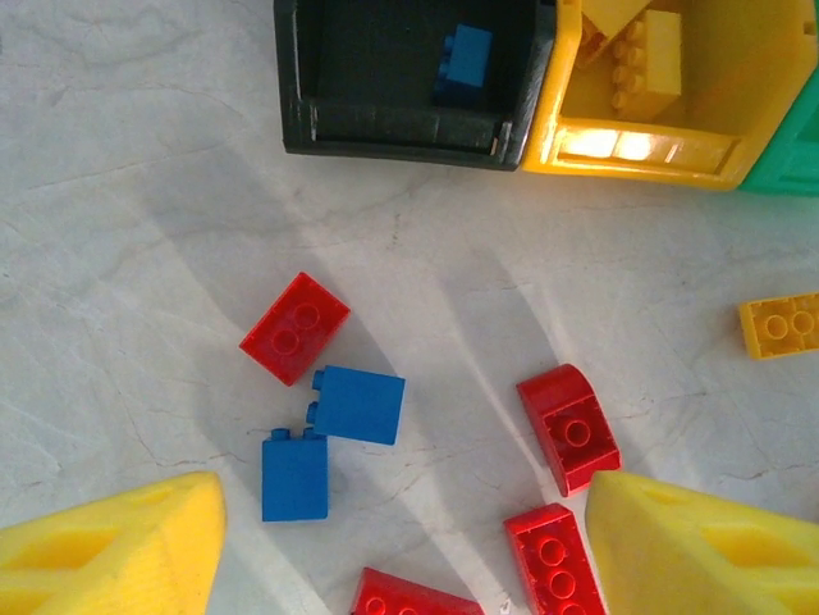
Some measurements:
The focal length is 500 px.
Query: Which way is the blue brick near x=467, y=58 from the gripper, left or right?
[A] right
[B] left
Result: A
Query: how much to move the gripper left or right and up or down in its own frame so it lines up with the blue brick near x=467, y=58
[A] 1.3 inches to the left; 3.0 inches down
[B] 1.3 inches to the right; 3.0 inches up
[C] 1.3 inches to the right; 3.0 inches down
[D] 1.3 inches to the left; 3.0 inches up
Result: B
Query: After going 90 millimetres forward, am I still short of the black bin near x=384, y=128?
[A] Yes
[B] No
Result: A
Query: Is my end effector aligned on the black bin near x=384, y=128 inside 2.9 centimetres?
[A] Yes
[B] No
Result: B
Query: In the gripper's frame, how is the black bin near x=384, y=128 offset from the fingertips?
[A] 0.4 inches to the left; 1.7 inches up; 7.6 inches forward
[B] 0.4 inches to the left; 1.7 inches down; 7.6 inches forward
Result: A
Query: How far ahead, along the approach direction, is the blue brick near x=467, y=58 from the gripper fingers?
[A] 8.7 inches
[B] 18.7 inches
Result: A
